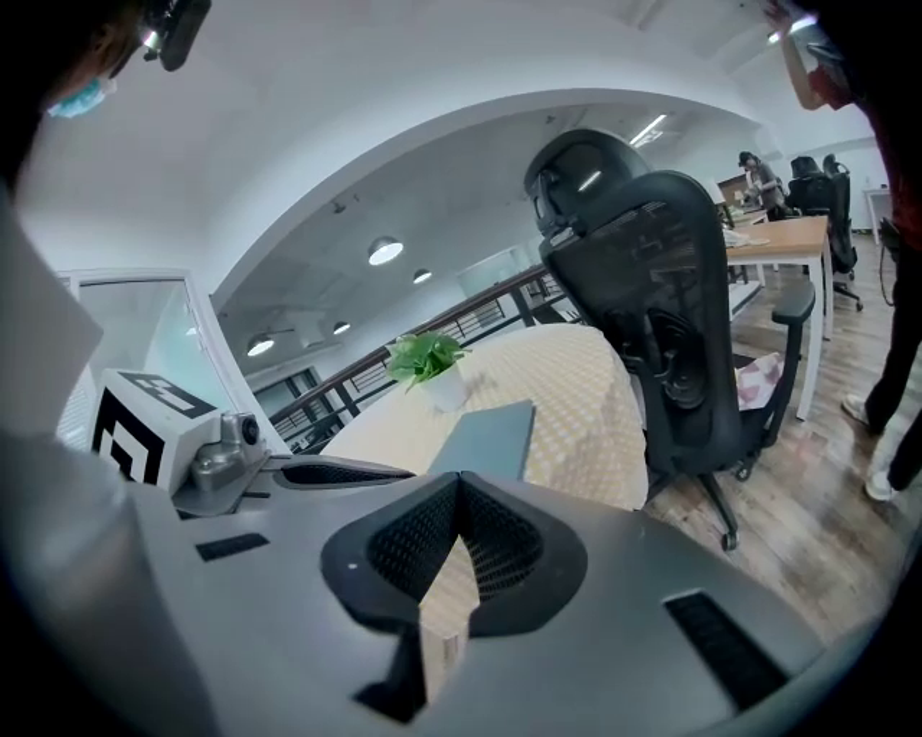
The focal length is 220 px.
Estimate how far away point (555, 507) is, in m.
0.066
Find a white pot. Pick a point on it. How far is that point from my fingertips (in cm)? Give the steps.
Where the fingertips would meet: pixel (445, 468), depth ≈ 10.7 cm
White pot: pixel (447, 390), depth ≈ 48.4 cm
Forward = object depth - fingertip depth = 48.4 - 10.7 = 37.7 cm
Right of the fingertips ≈ -1.9 cm
Down from the fingertips ≈ 0.2 cm
Distance = √(forward² + right² + down²) = √(37.7² + (-1.9)² + 0.2²) = 37.7 cm
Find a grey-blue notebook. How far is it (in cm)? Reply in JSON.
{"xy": [487, 441], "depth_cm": 30.8}
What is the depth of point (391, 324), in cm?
537.9
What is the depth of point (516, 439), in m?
0.281
